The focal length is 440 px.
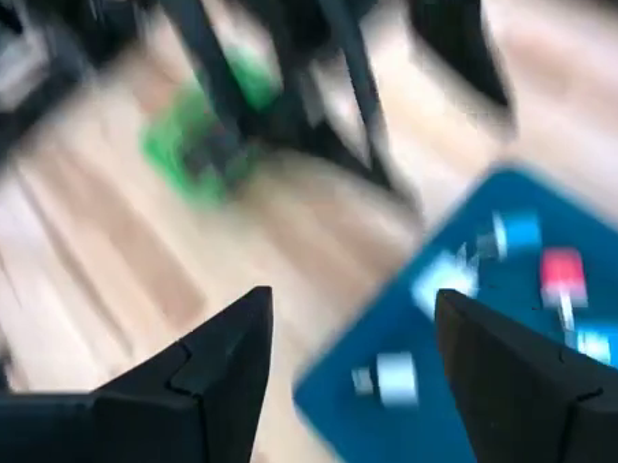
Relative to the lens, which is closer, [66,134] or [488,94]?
[488,94]

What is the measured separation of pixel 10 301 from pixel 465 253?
1.722 feet

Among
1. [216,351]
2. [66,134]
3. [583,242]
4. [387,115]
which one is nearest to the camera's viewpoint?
[216,351]

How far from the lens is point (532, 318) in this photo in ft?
1.163

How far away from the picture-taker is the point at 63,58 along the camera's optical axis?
25.21 inches

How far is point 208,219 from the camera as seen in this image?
0.491m

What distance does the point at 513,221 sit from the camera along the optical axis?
1.197ft

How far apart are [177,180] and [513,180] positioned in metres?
0.323

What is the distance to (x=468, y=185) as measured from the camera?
41.6 centimetres

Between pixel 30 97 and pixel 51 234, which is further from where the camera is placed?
pixel 30 97

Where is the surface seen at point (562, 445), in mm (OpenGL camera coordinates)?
(35, -29, -60)

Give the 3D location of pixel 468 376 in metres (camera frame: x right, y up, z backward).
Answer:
(0.031, -0.029, -0.087)

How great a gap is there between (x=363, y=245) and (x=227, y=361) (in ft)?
1.196

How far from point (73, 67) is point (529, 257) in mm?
631

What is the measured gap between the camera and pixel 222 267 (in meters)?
0.465

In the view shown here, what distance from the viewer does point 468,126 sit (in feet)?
1.433

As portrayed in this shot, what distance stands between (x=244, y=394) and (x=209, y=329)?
0.042 ft

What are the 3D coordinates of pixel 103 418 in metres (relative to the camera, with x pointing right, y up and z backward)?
(-0.017, -0.015, -0.036)

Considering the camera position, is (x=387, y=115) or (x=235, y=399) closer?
(x=235, y=399)

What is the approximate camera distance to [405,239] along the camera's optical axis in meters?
0.416

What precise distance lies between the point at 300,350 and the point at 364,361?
2.53 inches

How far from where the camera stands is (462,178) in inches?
16.54

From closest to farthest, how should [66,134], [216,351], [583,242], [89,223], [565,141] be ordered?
[216,351] < [583,242] < [565,141] < [89,223] < [66,134]
